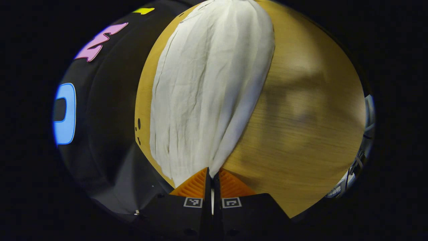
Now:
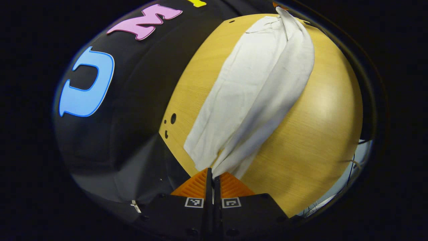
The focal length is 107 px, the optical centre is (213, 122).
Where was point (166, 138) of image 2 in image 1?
[140, 145]
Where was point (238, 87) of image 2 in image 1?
[166, 75]
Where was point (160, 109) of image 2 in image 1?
[129, 118]
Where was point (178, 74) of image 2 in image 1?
[135, 80]
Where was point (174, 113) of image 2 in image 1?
[138, 119]
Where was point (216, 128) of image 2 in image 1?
[159, 123]
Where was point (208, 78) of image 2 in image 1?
[151, 76]
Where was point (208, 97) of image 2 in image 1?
[151, 94]
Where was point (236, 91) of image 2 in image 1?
[165, 79]
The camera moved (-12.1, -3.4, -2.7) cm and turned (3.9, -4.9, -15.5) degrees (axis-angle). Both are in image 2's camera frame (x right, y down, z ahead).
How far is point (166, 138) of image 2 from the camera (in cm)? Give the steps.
Match in image 1: (140, 145)
Lens distortion: too large to triangulate
Estimated depth: about 50.0 cm
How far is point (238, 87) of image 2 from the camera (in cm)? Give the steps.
Match in image 1: (166, 75)
Lens distortion: too large to triangulate
Estimated depth: about 26.0 cm
